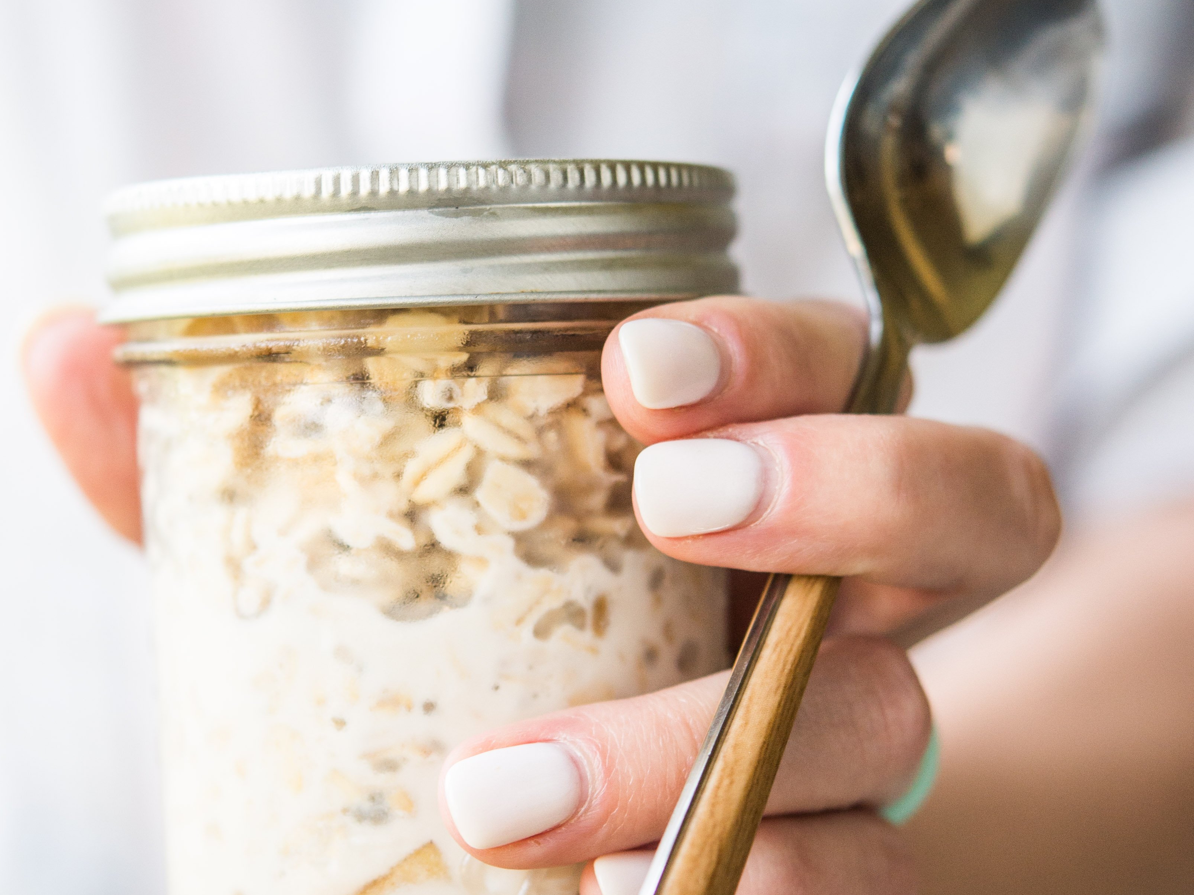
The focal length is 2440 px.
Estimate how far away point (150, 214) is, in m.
0.289
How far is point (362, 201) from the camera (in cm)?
27.0
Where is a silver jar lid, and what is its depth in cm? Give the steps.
Position in the image: (420, 238)
Edge pixels: (113, 252), (733, 225)
Size in the image = √((733 - 113)² + (252 - 225)²) = 621 px
True size ≈ 7.0 cm
Distance = focal length · true size / size in the image = 2440 · 7.0 / 621 = 27.5 cm
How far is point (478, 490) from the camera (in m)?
0.272
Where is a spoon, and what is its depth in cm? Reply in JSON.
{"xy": [922, 276], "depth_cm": 32.1}
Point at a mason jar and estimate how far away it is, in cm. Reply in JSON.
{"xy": [396, 589], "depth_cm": 27.5}
